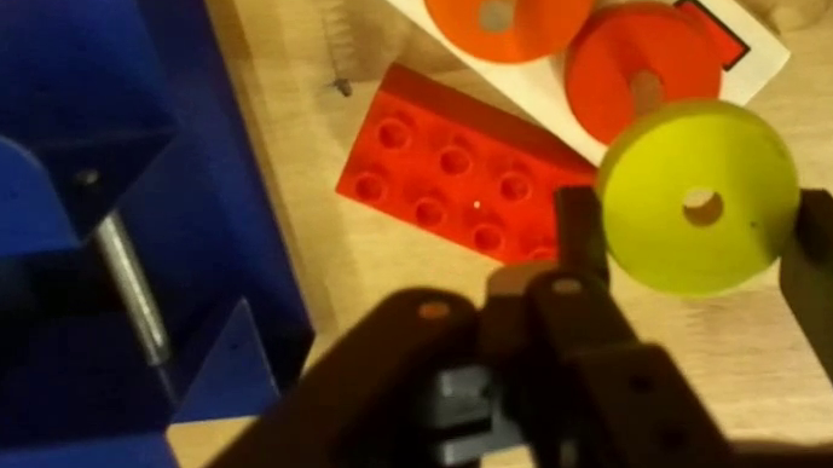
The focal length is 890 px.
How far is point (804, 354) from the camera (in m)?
0.267
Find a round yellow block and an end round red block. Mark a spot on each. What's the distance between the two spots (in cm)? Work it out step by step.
Round yellow block: at (676, 252), depth ≈ 15.8 cm
End round red block: at (622, 64), depth ≈ 20.5 cm
Offset in the image plane ≈ 3.7 cm
Depth offset = 20.5 - 15.8 = 4.7 cm
Straight-line distance = sqrt(offset in the image plane^2 + depth offset^2) = sqrt(3.7^2 + 4.7^2) = 6.0 cm
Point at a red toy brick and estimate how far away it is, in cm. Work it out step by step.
Position in the image: (449, 160)
Edge pixels: (440, 236), (497, 109)
Size in the image = sqrt((497 - 440)^2 + (236 - 109)^2) = 139 px
Real size ≈ 3.6 cm
Distance = focal length * real size / size in the image = 890 * 3.6 / 139 = 23.1 cm
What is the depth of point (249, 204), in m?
0.239
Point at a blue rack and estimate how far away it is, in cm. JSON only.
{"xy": [207, 51], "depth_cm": 22.1}
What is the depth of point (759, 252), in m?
0.159
